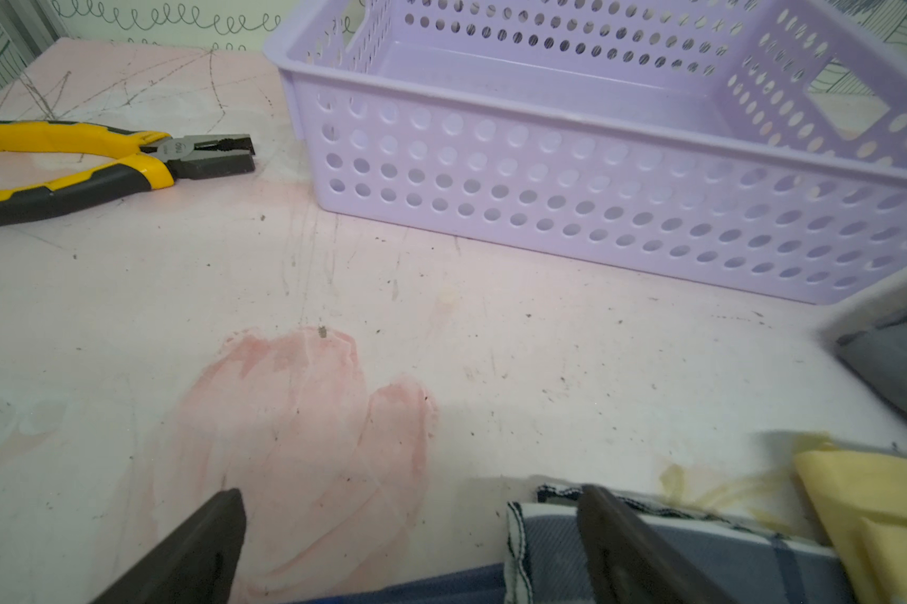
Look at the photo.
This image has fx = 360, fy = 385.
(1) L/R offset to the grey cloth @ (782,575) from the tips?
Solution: 12.4cm right
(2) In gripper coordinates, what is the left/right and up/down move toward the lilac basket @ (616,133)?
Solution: 8.5cm right, 8.3cm up
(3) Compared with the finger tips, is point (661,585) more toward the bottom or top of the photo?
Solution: Bottom
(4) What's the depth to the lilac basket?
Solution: Approximately 14.7cm
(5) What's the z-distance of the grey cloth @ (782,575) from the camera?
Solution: Approximately 11.9cm
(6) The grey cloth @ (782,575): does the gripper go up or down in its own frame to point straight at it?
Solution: Down
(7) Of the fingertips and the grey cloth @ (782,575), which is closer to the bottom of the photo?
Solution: The grey cloth @ (782,575)
